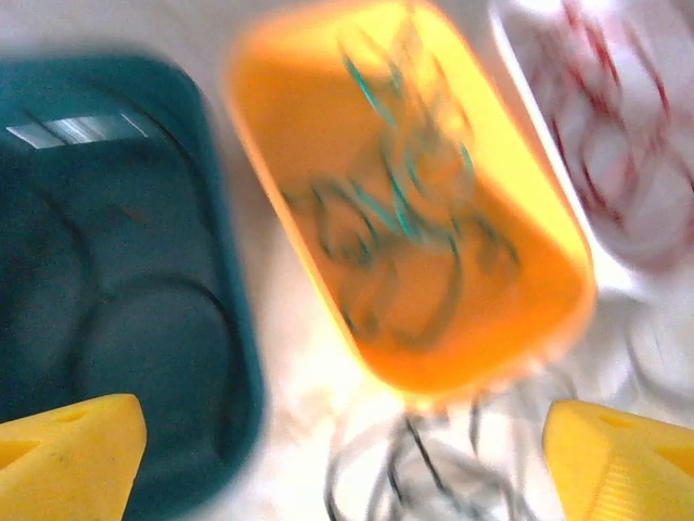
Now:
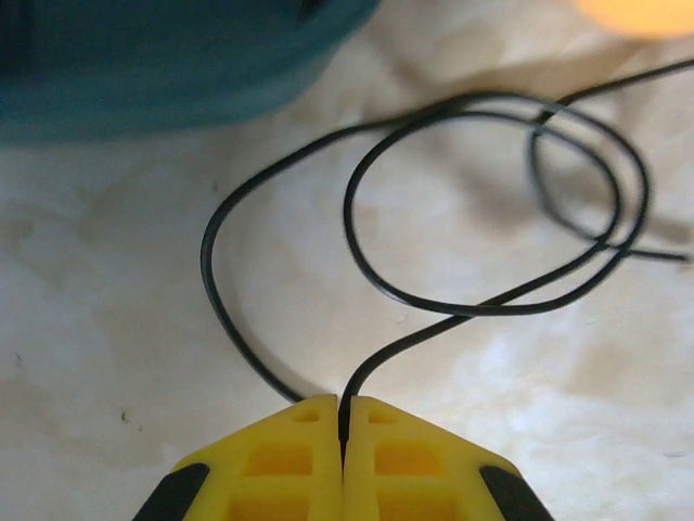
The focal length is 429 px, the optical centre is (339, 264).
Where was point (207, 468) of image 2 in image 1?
on the gripper
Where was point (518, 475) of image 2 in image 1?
on the gripper
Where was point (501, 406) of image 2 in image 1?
out of view
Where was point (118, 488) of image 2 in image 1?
out of view
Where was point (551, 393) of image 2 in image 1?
out of view
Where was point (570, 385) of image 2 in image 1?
out of view
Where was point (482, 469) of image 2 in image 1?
on the gripper
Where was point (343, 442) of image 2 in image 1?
on the gripper
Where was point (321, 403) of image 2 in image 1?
on the gripper
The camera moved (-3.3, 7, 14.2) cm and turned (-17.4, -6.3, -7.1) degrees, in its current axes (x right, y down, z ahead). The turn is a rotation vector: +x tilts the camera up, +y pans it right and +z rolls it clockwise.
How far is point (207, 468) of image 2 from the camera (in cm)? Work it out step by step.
Same point in image 1: it moves with the camera, so can't triangulate
Estimated depth ≈ 6.3 cm
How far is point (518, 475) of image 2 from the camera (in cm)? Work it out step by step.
Same point in image 1: it moves with the camera, so can't triangulate
Estimated depth ≈ 6.2 cm
